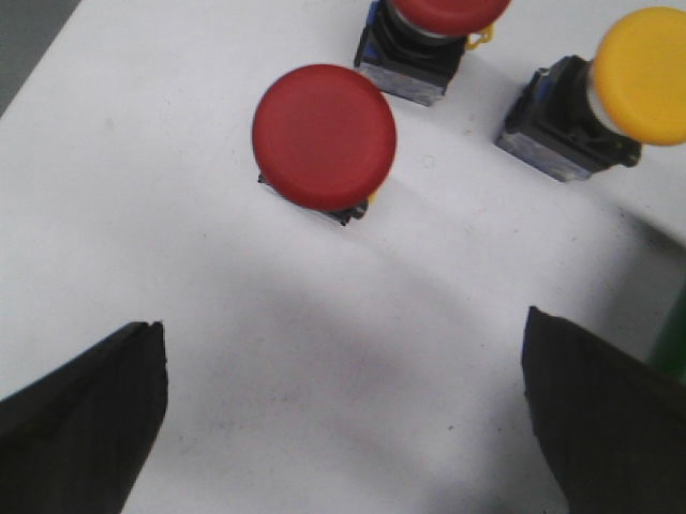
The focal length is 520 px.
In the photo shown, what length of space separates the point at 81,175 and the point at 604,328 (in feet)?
0.706

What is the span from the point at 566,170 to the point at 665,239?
0.184ft

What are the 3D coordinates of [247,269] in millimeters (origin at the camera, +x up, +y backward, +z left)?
(-14, -207, 38)

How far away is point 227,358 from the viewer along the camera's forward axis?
0.204 meters

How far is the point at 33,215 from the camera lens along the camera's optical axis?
20.3 centimetres

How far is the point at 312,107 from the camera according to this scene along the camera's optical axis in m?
0.138

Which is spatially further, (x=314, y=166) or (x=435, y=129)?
(x=435, y=129)

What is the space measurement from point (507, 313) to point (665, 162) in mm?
92

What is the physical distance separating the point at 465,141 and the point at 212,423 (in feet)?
0.491

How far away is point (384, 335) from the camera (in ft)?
0.687

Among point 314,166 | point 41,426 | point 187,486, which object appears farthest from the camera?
point 187,486

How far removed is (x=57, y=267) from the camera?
7.96 inches

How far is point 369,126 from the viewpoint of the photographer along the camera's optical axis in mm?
139

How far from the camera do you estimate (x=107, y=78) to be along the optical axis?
0.207 m

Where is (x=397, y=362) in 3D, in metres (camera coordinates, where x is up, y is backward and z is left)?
(-0.051, -0.209, -0.021)

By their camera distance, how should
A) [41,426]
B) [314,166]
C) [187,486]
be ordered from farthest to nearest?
1. [187,486]
2. [314,166]
3. [41,426]

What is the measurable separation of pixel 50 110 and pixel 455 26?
15.6 cm

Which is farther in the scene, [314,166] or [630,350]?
[630,350]

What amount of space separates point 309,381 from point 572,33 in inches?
7.03

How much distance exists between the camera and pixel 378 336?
0.687 feet

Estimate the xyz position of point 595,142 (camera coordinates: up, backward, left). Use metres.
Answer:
(0.031, -0.180, -0.085)

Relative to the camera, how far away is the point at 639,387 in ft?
0.245

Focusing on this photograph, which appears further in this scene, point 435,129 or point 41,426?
point 435,129
